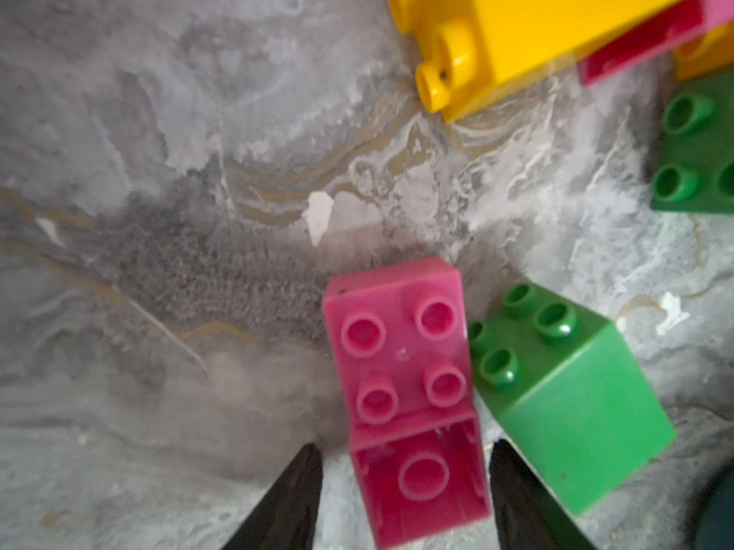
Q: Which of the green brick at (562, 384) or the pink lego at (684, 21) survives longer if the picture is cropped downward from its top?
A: The green brick.
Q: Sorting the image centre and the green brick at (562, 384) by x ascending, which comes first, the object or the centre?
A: The centre.
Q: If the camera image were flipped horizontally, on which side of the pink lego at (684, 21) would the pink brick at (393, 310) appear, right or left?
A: Right.
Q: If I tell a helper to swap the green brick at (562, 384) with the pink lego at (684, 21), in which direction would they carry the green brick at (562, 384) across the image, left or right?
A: Right.
